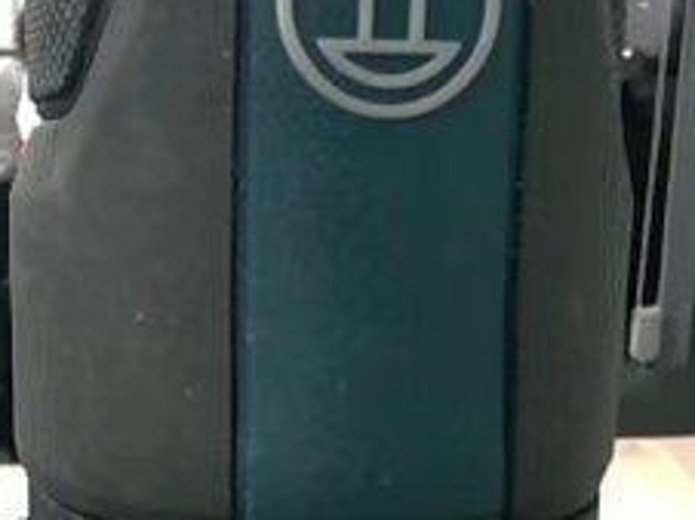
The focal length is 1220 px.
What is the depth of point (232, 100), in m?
0.06
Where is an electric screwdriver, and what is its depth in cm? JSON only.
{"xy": [324, 213], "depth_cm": 6.5}
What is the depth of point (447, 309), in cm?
6.6
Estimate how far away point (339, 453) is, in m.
0.07
